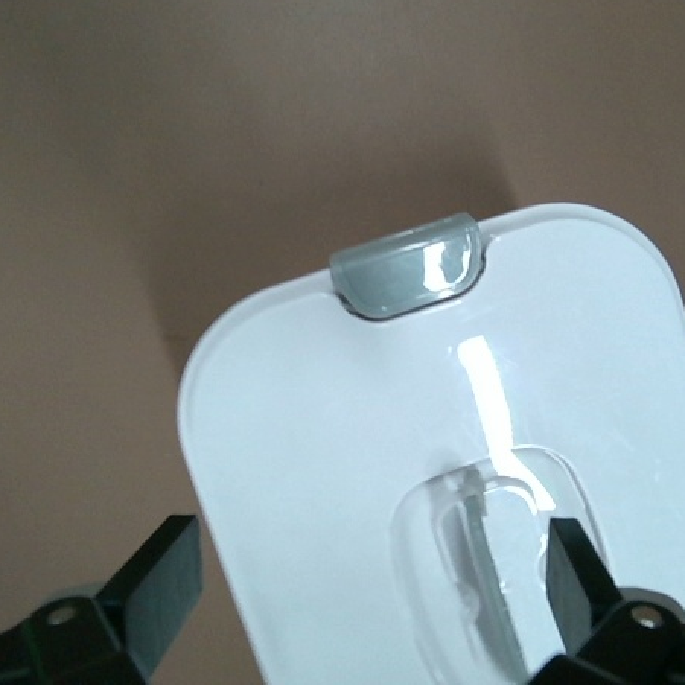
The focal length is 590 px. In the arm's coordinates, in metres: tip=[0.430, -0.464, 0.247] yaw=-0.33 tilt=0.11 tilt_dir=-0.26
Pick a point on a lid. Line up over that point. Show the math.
Lid: pixel (384, 465)
Where the gripper would land: (364, 450)
Offset right in the image ≈ 0.009 m
Offset up in the image ≈ -0.008 m
Image right, in the arm's axes = (cos(yaw), sin(yaw)) = (cos(-0.33), sin(-0.33)) = (0.946, -0.324)
Image up, in the arm's axes = (-sin(yaw), cos(yaw)) = (0.324, 0.946)
Move = offset right × image right + offset up × image up = 0.009 × (0.946, -0.324) + (-0.008) × (0.324, 0.946) = (0.006, -0.010) m
Target = tip + move = (0.430, -0.464) + (0.006, -0.010) = (0.436, -0.474) m
Length of the move = √(0.006² + (-0.010)²) = 0.012 m
Lined up before moving (within 0.02 m)? 0.012 < 0.02, so yes
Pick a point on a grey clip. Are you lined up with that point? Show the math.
Grey clip: pixel (387, 277)
Where the gripper would land: (364, 450)
Offset right in the image ≈ 0.011 m
Offset up in the image ≈ 0.075 m
Image right, in the arm's axes = (cos(yaw), sin(yaw)) = (cos(-0.33), sin(-0.33)) = (0.946, -0.324)
Image up, in the arm's axes = (-sin(yaw), cos(yaw)) = (0.324, 0.946)
Move = offset right × image right + offset up × image up = 0.011 × (0.946, -0.324) + 0.075 × (0.324, 0.946) = (0.035, 0.067) m
Target = tip + move = (0.430, -0.464) + (0.035, 0.067) = (0.465, -0.397) m
Length of the move = √(0.035² + 0.067²) = 0.076 m
Lined up (within 0.02 m)? 0.076 ≥ 0.02, so no
